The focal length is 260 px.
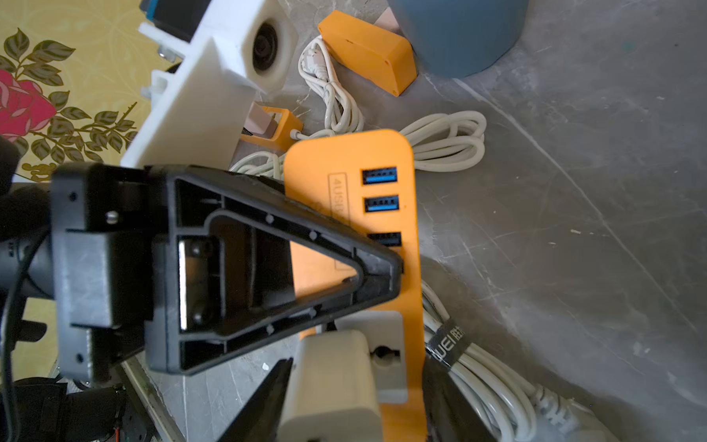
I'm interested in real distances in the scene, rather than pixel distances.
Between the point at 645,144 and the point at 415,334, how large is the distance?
24.3 centimetres

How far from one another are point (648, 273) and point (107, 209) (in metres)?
0.303

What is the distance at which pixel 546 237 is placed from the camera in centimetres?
21.5

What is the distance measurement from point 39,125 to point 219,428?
1.907 feet

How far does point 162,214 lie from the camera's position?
95 millimetres

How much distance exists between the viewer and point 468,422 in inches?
2.60

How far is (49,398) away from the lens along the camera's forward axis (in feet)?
1.029

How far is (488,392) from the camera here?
18.4 cm

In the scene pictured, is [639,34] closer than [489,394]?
No

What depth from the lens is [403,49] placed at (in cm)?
28.6

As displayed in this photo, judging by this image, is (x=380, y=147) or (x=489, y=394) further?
(x=489, y=394)

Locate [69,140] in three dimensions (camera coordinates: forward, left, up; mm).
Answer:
(501, 544, 144)

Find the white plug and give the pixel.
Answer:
(331, 393)

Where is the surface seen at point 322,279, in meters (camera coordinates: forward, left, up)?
(0.096, 0.011, -0.020)

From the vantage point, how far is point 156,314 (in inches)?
3.76

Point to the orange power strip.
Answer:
[347, 153]

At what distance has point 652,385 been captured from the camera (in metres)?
0.166

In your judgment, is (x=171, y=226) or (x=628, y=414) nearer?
(x=171, y=226)

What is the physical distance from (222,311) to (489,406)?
18.6 centimetres
